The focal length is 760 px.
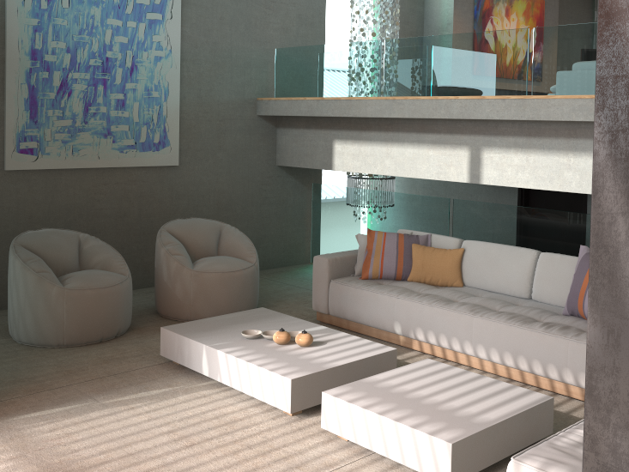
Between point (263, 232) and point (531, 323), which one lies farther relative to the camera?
point (263, 232)

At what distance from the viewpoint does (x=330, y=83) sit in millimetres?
7854

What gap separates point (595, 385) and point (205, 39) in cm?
726

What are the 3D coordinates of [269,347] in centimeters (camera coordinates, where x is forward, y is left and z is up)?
(507, 29, -72)

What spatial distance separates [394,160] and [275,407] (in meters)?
3.34

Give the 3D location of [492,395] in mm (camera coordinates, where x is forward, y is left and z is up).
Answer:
(4236, -981, -869)

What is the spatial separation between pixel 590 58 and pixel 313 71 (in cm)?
324

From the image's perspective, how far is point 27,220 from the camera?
22.9ft

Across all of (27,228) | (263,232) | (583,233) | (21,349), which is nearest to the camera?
(21,349)

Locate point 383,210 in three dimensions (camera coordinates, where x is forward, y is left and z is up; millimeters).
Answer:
(8267, -749, 276)

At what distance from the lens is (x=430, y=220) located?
778 cm

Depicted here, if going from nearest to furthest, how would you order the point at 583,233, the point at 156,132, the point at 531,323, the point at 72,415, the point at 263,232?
the point at 72,415 → the point at 531,323 → the point at 583,233 → the point at 156,132 → the point at 263,232

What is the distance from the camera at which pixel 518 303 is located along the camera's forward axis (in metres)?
5.78

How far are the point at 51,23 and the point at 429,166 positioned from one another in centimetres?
368

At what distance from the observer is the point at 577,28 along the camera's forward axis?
18.7ft

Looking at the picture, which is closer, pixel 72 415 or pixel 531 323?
pixel 72 415

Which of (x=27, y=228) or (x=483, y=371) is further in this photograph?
(x=27, y=228)

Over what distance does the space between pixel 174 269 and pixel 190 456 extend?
2.69 m

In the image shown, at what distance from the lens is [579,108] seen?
18.2ft

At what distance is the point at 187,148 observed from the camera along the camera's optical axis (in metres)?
7.97

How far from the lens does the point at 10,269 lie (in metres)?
5.97

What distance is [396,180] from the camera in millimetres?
9645

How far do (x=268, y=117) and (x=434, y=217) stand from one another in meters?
2.29
